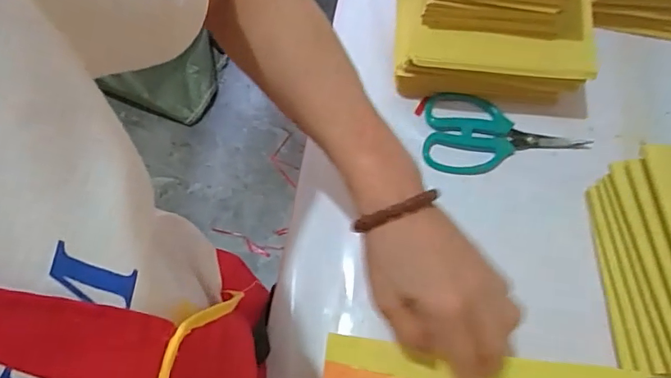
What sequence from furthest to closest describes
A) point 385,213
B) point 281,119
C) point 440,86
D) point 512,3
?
1. point 281,119
2. point 440,86
3. point 512,3
4. point 385,213

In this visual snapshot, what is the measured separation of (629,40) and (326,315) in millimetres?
426

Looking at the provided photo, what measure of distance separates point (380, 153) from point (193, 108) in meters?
1.29

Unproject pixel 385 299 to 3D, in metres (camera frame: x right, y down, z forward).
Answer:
(0.030, 0.066, 0.293)

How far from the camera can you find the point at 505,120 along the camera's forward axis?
473 mm

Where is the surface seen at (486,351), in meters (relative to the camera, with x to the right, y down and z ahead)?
(0.091, 0.098, 0.294)

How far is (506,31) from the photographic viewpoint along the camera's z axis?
43.4 centimetres

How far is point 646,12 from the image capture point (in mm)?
497

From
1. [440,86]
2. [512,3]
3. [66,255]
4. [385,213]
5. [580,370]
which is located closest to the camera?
[66,255]

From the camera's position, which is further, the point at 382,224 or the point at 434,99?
the point at 434,99

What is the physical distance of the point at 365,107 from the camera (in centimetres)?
31.7

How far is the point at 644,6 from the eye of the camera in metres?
0.49

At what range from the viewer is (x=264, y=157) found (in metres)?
1.48

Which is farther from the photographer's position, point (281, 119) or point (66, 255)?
point (281, 119)

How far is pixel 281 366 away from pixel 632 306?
0.921ft

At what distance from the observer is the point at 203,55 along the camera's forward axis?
5.187 ft

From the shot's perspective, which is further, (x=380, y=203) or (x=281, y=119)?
(x=281, y=119)

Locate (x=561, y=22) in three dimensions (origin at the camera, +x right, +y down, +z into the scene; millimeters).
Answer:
(193, -142, 417)

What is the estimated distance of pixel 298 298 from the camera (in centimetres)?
40.2

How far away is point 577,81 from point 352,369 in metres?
0.32

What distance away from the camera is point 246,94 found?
1.52 metres

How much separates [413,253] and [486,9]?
244 mm

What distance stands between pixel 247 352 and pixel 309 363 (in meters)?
0.10
